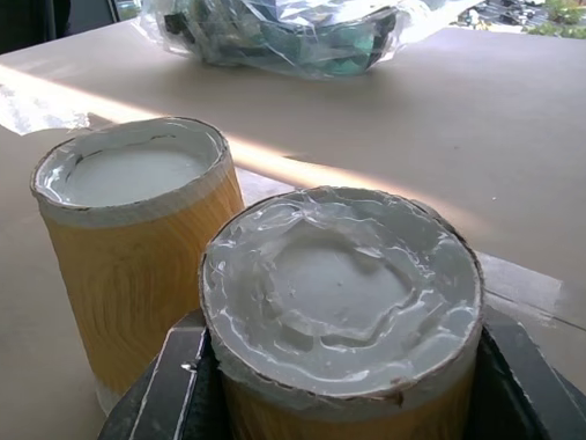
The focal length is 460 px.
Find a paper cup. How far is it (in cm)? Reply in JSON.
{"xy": [341, 293], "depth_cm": 7.7}
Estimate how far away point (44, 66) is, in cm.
51.0
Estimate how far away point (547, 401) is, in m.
0.060
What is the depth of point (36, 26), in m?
0.835
